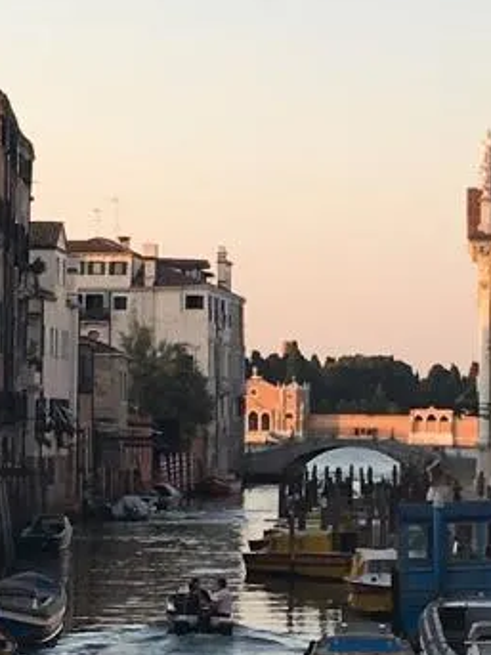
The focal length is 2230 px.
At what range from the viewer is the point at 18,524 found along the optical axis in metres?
60.0

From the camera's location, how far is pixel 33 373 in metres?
66.7

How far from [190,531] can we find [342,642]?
140 ft

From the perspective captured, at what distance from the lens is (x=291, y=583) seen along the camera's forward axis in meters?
50.9

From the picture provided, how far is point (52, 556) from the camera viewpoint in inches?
2140

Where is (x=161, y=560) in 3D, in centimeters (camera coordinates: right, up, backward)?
(-219, -606, -5790)

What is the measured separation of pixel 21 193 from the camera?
62.8m

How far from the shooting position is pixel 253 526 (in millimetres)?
75860

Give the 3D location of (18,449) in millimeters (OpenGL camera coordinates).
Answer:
(-6251, -3368, -61572)

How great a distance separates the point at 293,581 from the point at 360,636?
837 inches

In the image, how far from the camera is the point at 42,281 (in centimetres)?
7260

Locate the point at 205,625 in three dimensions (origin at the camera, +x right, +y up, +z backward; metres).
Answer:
(-0.67, -4.97, -37.09)

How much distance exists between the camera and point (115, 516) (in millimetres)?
77639

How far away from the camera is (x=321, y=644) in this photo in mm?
29962

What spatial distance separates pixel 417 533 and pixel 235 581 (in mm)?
16368
